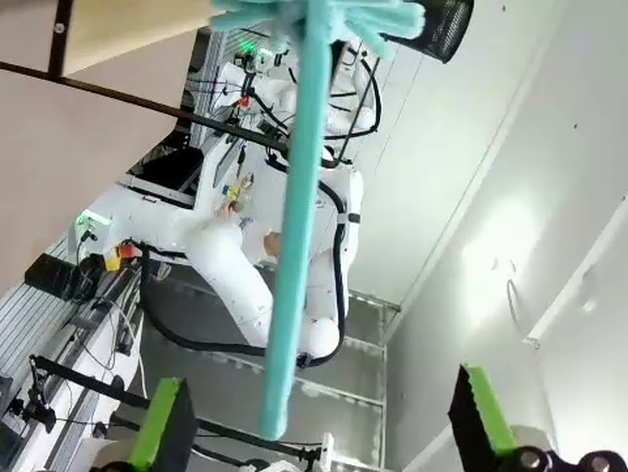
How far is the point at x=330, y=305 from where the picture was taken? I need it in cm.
Its depth is about 116 cm.
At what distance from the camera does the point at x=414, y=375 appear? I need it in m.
3.88 m.
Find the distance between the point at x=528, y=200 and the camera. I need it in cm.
293 cm or so.
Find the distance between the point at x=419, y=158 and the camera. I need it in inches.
Approximately 150 in.
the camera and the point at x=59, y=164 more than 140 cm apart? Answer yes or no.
no
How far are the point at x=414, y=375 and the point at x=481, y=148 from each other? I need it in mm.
1971 mm or so.
